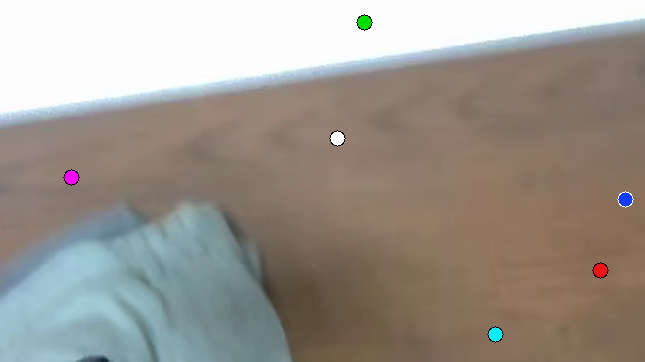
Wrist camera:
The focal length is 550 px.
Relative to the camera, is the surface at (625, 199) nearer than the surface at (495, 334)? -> No
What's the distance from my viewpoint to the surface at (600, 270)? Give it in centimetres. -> 46.2 cm
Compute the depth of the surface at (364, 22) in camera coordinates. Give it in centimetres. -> 61.5 cm
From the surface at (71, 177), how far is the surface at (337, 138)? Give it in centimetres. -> 26.3 cm
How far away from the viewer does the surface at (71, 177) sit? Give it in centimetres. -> 56.0 cm
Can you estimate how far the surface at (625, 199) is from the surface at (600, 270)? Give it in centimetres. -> 9.1 cm
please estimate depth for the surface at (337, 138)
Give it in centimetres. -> 57.4 cm
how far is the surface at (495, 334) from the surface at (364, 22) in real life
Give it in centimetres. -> 36.6 cm
